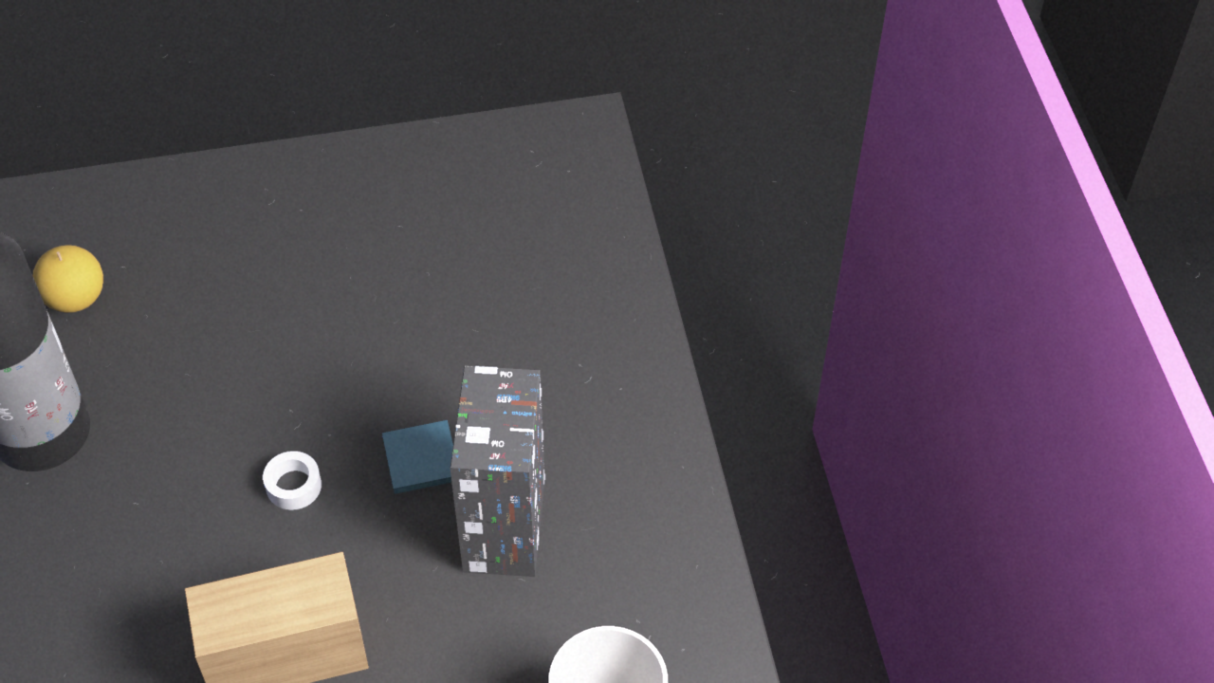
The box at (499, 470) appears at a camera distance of 1.4 metres.
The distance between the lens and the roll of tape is 1.6 metres.
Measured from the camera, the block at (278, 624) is 1.4 metres away.
